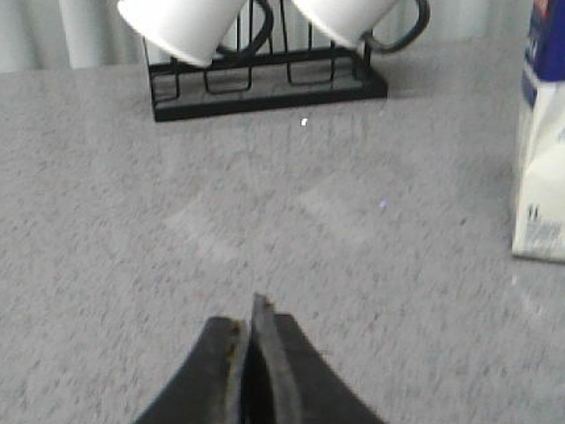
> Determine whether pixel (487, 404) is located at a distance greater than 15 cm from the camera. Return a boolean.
True
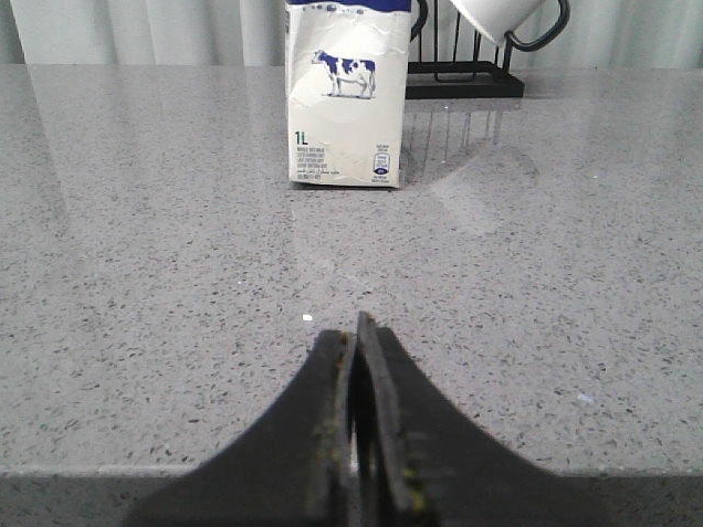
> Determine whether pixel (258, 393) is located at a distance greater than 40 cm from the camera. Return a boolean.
False
